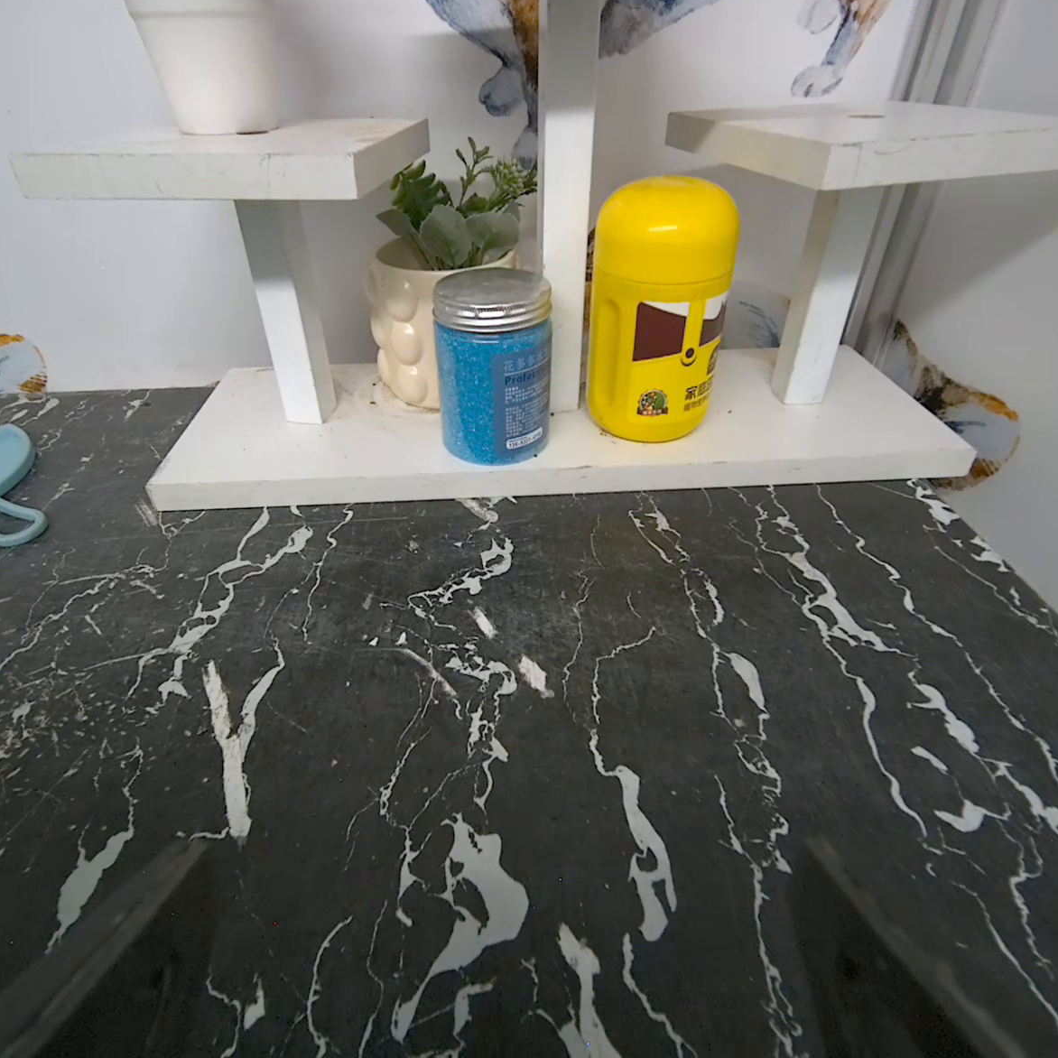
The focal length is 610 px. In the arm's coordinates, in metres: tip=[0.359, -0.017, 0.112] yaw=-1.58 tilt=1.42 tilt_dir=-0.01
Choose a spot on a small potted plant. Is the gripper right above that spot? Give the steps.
Small potted plant: pixel (452, 218)
Where the gripper would land: below the picture
Error right in the picture ≈ -0.034 m
Error up in the picture ≈ 0.324 m
Picture right, in the arm's axes = (cos(yaw), sin(yaw)) = (cos(-1.58), sin(-1.58)) = (-0.009, -1.000)
Picture up, in the arm's axes = (-sin(yaw), cos(yaw)) = (1.000, -0.009)
Move = error right × picture right + error up × picture up = -0.034 × (-0.009, -1.000) + 0.324 × (1.000, -0.009) = (0.324, 0.031) m
New position = tip + move = (0.359, -0.017) + (0.324, 0.031) = (0.683, 0.014) m
Length of the move = √(0.324² + 0.031²) = 0.325 m
Lined up (within 0.02 m)? 0.325 ≥ 0.02, so no
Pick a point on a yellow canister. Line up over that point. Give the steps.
Yellow canister: pixel (662, 313)
Where the gripper would land: below the picture
Error right in the picture ≈ 0.076 m
Error up in the picture ≈ 0.261 m
Picture right, in the arm's axes = (cos(yaw), sin(yaw)) = (cos(-1.58), sin(-1.58)) = (-0.009, -1.000)
Picture up, in the arm's axes = (-sin(yaw), cos(yaw)) = (1.000, -0.009)
Move = error right × picture right + error up × picture up = 0.076 × (-0.009, -1.000) + 0.261 × (1.000, -0.009) = (0.260, -0.078) m
New position = tip + move = (0.359, -0.017) + (0.260, -0.078) = (0.619, -0.095) m
Length of the move = √(0.260² + (-0.078)²) = 0.271 m
Lined up already (within 0.02 m)? 0.271 ≥ 0.02, so no
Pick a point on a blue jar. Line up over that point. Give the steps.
Blue jar: pixel (495, 377)
Where the gripper would land: below the picture
Error right in the picture ≈ -0.009 m
Error up in the picture ≈ 0.247 m
Picture right, in the arm's axes = (cos(yaw), sin(yaw)) = (cos(-1.58), sin(-1.58)) = (-0.009, -1.000)
Picture up, in the arm's axes = (-sin(yaw), cos(yaw)) = (1.000, -0.009)
Move = error right × picture right + error up × picture up = -0.009 × (-0.009, -1.000) + 0.247 × (1.000, -0.009) = (0.247, 0.007) m
New position = tip + move = (0.359, -0.017) + (0.247, 0.007) = (0.606, -0.010) m
Length of the move = √(0.247² + 0.007²) = 0.247 m
Lined up already (within 0.02 m)? 0.247 ≥ 0.02, so no
